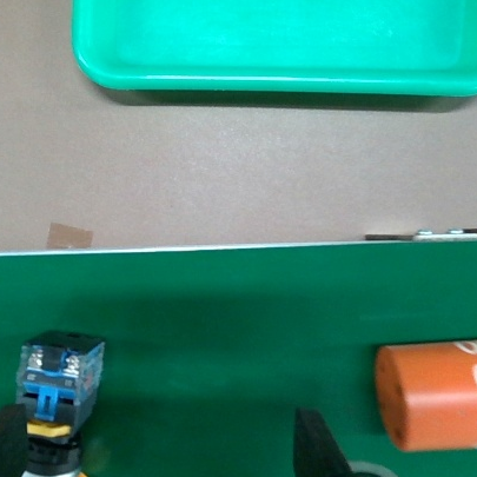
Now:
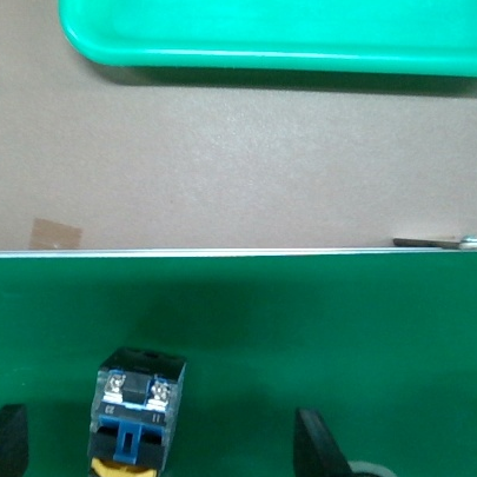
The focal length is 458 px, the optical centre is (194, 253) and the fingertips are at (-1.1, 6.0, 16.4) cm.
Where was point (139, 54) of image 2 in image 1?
[141, 79]
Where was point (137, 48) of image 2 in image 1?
[139, 74]
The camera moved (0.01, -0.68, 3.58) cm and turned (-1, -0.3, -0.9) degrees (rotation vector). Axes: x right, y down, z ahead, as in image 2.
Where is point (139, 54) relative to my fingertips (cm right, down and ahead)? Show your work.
In image 1: (141, 79)
Lens distortion: small
Corrected for the turn = (141, 79) rotated by (1, 0.3, 0.9) degrees = (146, 69)
Parallax in y = 69 − 54 = 15 px
Pixels from centre = 69 − 253 = -184 px
Depth = (focal length × move down − pixels from centre × move ahead) / parallax = (458 × (-0.68) − (-184) × 3.58) / 15 = (-311.44 − (-658.72)) / 15 = 347.28 / 15 = 23.2 cm
Right of the camera = (x − centre x) × depth / focal length = (139 − 194) × 23.2 / 458 = -2.8 cm
Down from the camera = (y − centre y) × depth / focal length = (54 − 253) × 23.2 / 458 = -10.1 cm
From the fingertips = (right, down, depth) − fingertips = (-2.8, -10.1, 23.2) − (-1.1, 6.0, 16.4) = (-1.7, -16.1, 6.8) cm
Would closing now pinch that exact spot? no
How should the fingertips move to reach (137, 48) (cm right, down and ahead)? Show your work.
In image 1: (139, 74)
Lens distortion: small
Corrected for the turn = (139, 74) rotated by (1, 0.3, 0.9) degrees = (144, 64)
Parallax in y = 64 − 48 = 16 px
Pixels from centre = 64 − 253 = -189 px
Depth = (focal length × move down − pixels from centre × move ahead) / parallax = (458 × (-0.68) − (-189) × 3.58) / 16 = (-311.44 − (-676.62)) / 16 = 365.18 / 16 = 22.8 cm
Right of the camera = (x − centre x) × depth / focal length = (137 − 194) × 22.8 / 458 = -2.8 cm
Down from the camera = (y − centre y) × depth / focal length = (48 − 253) × 22.8 / 458 = -10.2 cm
From the fingertips = (right, down, depth) − fingertips = (-2.8, -10.2, 22.8) − (-1.1, 6.0, 16.4) = (-1.7, -16.2, 6.4) cm
Would closing now pinch that exact spot? no
